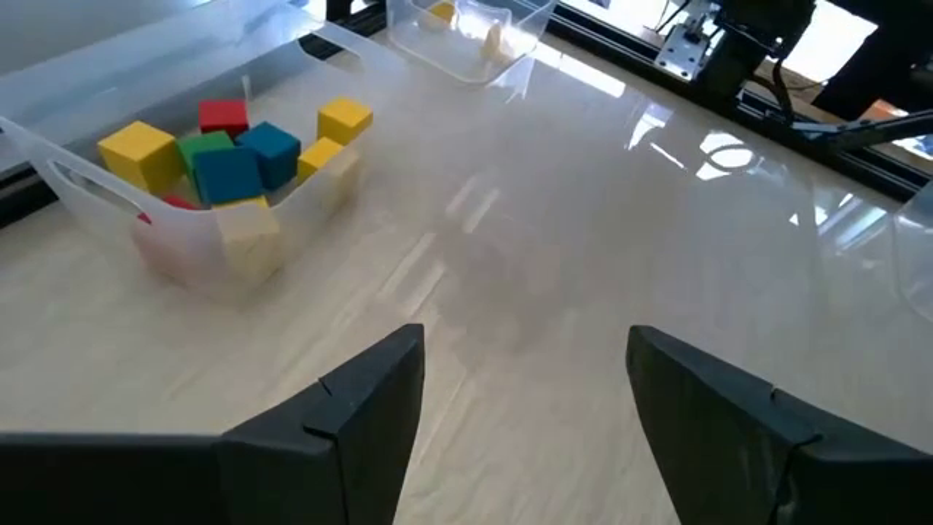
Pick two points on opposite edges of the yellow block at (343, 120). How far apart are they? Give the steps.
Real size ≈ 3.8 cm
Edges: (318, 113), (366, 127)
Size in pixels = √((366 - 318)² + (127 - 113)²) = 50 px
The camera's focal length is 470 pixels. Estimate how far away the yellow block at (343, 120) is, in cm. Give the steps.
Depth = focal length × real size / size in pixels = 470 × 3.8 / 50 = 35.7 cm
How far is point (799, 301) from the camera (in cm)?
40.2
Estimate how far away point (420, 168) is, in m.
0.389
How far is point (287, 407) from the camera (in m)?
0.068
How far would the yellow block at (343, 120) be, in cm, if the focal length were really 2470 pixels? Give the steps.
Depth = focal length × real size / size in pixels = 2470 × 3.8 / 50 = 187.7 cm
